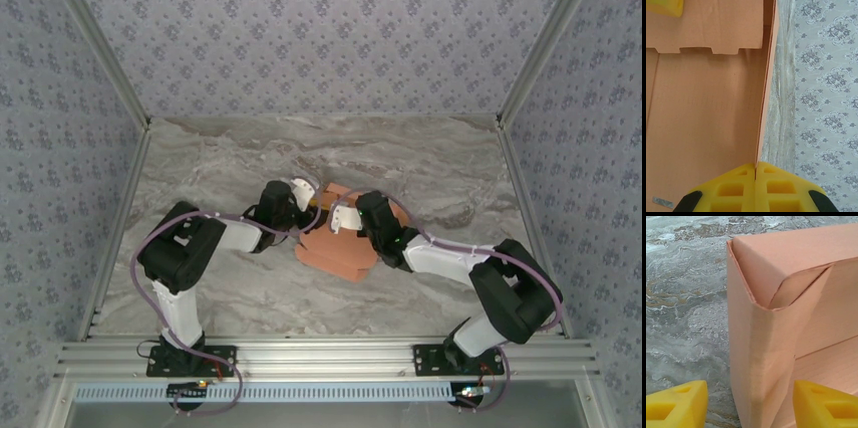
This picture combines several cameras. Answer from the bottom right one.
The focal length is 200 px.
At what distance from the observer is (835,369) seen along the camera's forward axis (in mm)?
156

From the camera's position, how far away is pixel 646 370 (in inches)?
5.47

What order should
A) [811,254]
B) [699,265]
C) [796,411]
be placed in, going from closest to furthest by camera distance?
1. [811,254]
2. [796,411]
3. [699,265]

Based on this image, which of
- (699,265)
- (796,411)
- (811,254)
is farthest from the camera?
(699,265)

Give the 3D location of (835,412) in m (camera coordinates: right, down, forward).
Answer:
(0.030, 0.032, 0.073)

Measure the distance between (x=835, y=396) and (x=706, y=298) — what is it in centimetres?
13.7

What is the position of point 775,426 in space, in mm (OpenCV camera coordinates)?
(15, 65, 129)

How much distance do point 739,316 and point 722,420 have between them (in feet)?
0.28

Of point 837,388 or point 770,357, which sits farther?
point 837,388

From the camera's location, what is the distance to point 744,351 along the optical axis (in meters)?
0.08

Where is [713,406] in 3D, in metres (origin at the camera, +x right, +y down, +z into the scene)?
(-0.025, 0.055, 0.134)

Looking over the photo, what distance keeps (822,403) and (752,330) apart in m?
0.04

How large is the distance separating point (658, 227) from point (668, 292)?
99mm

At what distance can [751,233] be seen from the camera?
0.25 m

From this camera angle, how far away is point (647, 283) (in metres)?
0.18

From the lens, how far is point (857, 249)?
7.1 cm

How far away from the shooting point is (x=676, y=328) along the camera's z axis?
0.526 feet

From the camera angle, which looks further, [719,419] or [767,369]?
[719,419]

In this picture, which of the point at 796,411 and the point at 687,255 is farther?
the point at 687,255

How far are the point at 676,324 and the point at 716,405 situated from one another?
70 mm

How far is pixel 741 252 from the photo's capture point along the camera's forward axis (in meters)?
0.07

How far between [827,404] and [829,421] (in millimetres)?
11

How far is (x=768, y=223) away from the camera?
26.3 cm
